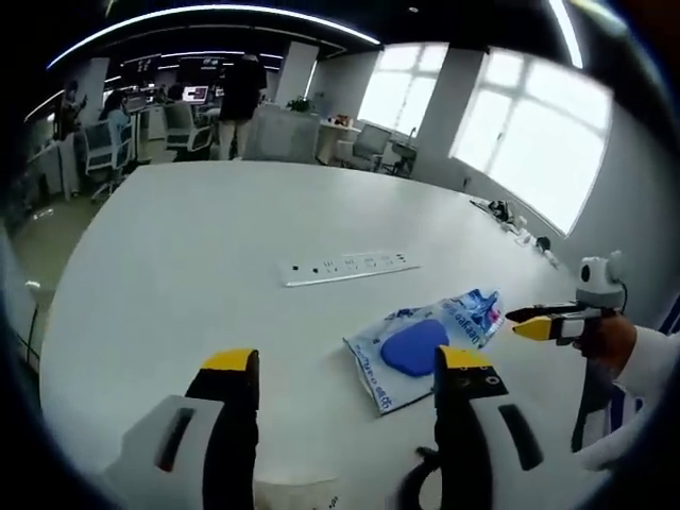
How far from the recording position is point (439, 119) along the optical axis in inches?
94.28

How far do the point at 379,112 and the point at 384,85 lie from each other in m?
0.571

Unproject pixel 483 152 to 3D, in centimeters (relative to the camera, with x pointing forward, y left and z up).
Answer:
(204.3, -158.2, 115.9)

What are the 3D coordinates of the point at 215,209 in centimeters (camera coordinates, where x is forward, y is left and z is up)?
(42.3, 28.8, 9.4)

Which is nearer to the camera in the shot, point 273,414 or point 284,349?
point 273,414

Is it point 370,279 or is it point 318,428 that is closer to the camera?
point 318,428

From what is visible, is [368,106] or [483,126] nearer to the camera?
[483,126]

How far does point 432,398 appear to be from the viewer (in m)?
0.229

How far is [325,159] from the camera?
3.411m

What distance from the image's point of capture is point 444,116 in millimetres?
2317

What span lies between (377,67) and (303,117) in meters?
3.504

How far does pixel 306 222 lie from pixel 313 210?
6.2 centimetres

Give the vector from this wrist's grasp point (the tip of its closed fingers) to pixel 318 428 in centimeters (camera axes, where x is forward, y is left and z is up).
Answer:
(5.1, 2.7, -12.8)

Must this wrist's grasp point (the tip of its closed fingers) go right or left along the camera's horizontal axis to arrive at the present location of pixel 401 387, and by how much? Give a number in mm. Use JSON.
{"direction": "right", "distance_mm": 68}

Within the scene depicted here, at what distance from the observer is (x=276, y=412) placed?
0.581 ft

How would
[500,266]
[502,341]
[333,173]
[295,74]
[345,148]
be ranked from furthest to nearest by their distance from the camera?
[295,74] > [345,148] > [333,173] > [500,266] > [502,341]

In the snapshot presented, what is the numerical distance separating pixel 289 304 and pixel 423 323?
7.68 inches

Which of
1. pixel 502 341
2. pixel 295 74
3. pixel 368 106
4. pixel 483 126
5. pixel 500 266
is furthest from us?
pixel 295 74

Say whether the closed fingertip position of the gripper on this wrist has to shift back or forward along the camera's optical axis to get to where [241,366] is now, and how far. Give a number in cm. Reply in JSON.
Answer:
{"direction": "back", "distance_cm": 4.5}

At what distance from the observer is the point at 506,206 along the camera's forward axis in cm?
127.8

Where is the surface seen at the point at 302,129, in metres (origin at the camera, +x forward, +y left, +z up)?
(1.276, 0.289, 0.803)

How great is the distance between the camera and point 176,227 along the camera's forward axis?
340mm

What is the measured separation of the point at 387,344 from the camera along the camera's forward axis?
27.1cm

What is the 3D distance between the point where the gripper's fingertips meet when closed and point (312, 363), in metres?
0.143

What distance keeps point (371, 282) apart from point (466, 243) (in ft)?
1.506

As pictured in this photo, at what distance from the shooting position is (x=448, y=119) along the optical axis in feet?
7.457

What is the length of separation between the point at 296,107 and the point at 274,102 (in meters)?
2.254
